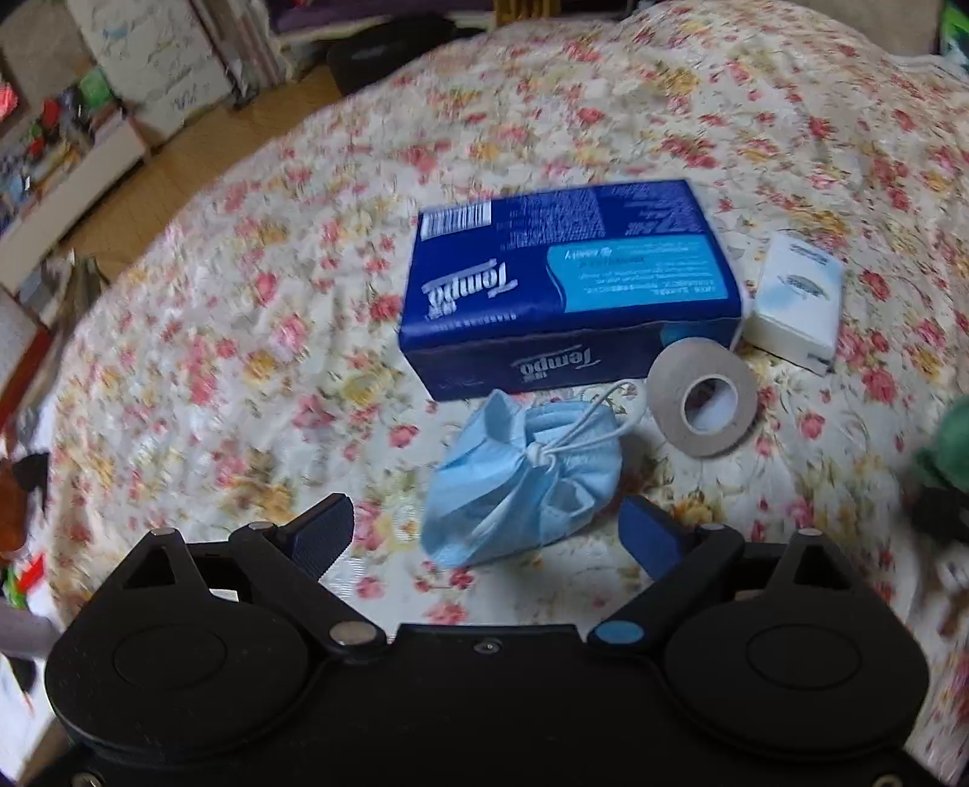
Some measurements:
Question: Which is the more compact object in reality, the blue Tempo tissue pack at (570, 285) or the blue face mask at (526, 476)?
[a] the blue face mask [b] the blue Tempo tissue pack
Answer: [a] the blue face mask

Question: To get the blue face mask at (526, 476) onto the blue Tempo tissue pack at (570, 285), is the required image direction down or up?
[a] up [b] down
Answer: [a] up

